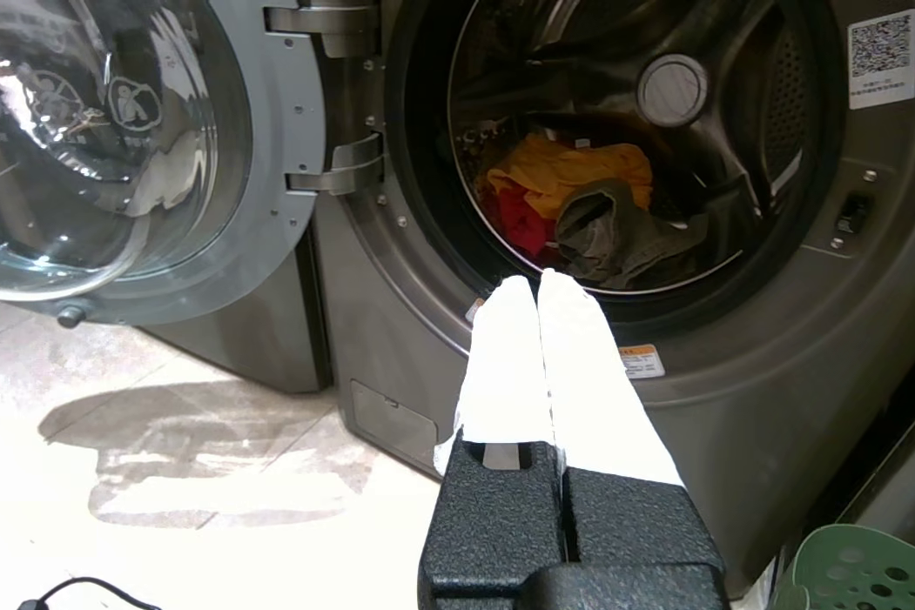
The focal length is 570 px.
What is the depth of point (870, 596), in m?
0.568
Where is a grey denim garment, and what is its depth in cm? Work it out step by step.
Pixel: (620, 244)
Edges: (560, 215), (694, 264)
Apparent size = √((694 - 560)² + (264 - 215)²) = 143 px
True size ≈ 21.1 cm
Depth = focal length × true size / apparent size = 570 × 21.1 / 143 = 84.1 cm
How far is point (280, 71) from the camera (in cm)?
53.2
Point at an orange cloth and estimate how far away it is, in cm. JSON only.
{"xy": [550, 168], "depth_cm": 91.7}
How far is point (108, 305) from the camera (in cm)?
66.4
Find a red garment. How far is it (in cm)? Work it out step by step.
Pixel: (527, 229)
Edges: (498, 194), (544, 246)
Apparent size = √((544 - 498)² + (246 - 194)²) = 69 px
True size ≈ 11.3 cm
Depth = focal length × true size / apparent size = 570 × 11.3 / 69 = 93.3 cm
